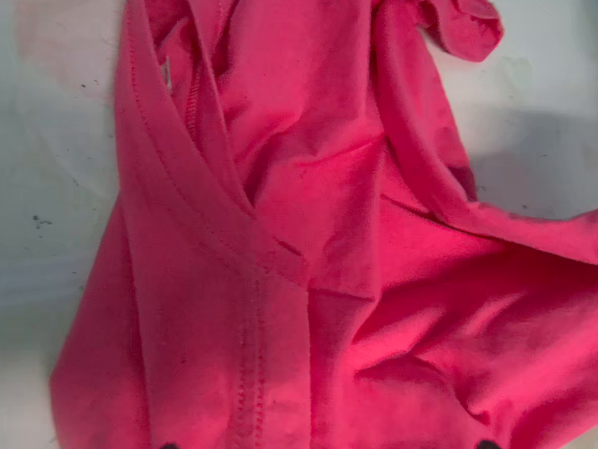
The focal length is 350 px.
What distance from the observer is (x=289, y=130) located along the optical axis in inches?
8.33

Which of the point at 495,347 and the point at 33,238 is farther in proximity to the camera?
the point at 495,347

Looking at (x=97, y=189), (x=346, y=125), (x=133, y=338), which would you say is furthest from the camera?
(x=346, y=125)

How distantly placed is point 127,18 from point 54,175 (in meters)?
0.09

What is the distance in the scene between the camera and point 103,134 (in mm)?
190

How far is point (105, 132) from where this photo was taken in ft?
0.63

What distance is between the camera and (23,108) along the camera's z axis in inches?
7.19

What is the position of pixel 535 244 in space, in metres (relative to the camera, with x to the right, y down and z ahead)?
(0.134, 0.011, 0.186)

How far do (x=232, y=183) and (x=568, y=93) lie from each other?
323mm

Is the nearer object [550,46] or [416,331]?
[416,331]

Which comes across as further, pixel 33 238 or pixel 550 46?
pixel 550 46

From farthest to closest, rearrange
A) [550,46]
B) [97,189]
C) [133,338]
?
[550,46] > [97,189] > [133,338]

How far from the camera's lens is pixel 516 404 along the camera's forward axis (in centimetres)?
19.5

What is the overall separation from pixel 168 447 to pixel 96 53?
189mm

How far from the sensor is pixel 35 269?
16.7 cm

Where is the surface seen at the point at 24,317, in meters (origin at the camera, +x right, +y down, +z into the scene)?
(-0.121, 0.039, 0.161)

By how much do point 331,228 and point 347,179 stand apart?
1.24 inches

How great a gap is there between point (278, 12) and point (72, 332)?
0.19 m

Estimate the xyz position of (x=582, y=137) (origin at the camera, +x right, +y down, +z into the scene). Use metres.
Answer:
(0.260, -0.073, 0.304)

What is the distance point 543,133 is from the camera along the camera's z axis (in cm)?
28.9

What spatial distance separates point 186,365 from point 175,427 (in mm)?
22

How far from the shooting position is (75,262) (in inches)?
6.76

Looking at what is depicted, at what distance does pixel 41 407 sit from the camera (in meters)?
0.15
